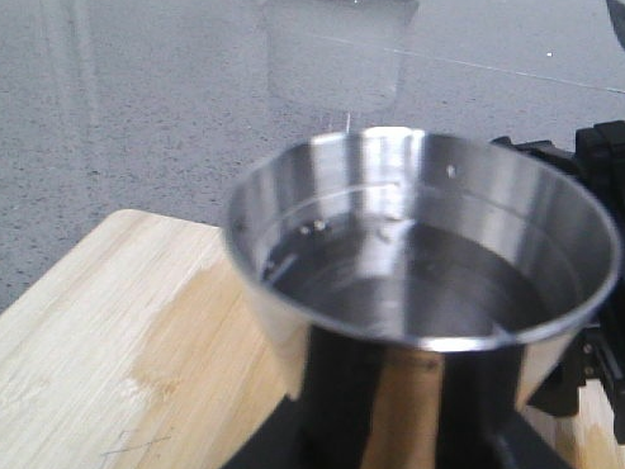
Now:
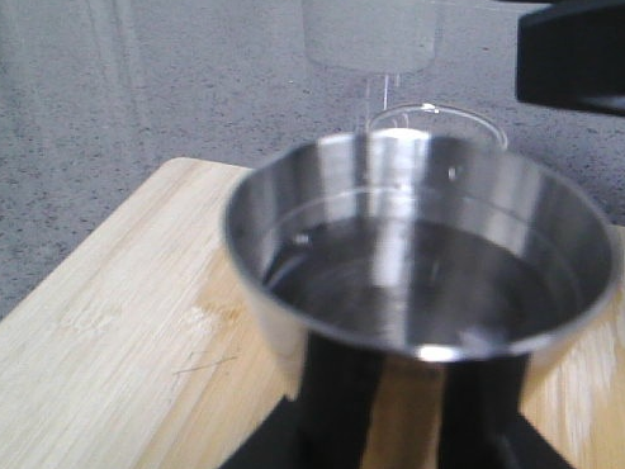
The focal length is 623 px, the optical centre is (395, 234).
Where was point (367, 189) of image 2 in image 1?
moved
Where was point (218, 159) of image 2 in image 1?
[167, 210]
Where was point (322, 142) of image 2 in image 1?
moved
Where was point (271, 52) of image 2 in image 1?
[231, 95]
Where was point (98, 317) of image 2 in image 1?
[25, 388]
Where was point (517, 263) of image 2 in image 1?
moved
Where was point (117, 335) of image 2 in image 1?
[44, 409]
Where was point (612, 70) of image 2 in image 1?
hidden
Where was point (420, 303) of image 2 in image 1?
moved
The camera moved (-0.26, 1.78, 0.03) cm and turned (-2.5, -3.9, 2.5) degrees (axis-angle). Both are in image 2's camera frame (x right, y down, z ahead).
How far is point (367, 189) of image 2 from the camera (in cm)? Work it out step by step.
In image 1: it moved, so can't triangulate
Depth by eye ≈ 9.2 cm
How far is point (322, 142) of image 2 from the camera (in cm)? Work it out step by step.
In image 1: it moved, so can't triangulate
Depth by eye ≈ 8.6 cm
